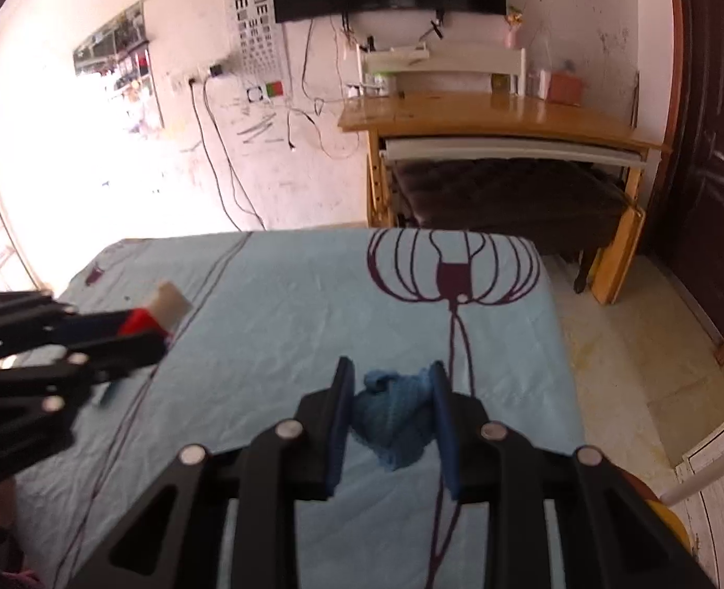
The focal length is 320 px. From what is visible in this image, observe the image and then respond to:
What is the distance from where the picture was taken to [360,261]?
25.7 centimetres

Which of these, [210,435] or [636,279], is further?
[636,279]

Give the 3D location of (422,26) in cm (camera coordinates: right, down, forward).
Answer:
(22.8, -115.0, 100.1)

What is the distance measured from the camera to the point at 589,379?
2.927 ft

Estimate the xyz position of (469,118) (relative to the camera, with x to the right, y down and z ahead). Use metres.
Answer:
(0.278, -0.471, 0.732)

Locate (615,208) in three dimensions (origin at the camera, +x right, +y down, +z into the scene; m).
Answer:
(0.912, -0.318, 0.866)

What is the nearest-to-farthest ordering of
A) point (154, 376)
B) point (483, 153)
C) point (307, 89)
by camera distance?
point (154, 376)
point (483, 153)
point (307, 89)

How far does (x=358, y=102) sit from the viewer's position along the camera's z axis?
101.6cm

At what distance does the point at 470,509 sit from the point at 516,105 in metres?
1.24

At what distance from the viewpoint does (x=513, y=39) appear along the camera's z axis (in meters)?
0.96

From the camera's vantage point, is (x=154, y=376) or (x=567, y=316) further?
(x=567, y=316)

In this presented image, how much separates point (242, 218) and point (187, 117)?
639 millimetres

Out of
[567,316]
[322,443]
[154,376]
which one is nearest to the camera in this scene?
[322,443]

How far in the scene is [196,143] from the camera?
52.96 inches

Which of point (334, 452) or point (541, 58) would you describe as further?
point (541, 58)

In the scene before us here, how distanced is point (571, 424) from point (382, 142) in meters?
0.85

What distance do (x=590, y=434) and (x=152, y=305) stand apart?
3.631 feet

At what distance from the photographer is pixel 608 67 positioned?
3.139 feet

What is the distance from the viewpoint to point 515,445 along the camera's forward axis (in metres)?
0.07

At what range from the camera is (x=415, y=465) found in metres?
0.14

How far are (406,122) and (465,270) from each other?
2.076ft

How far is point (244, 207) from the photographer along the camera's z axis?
157.7 cm

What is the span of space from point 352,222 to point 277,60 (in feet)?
3.00
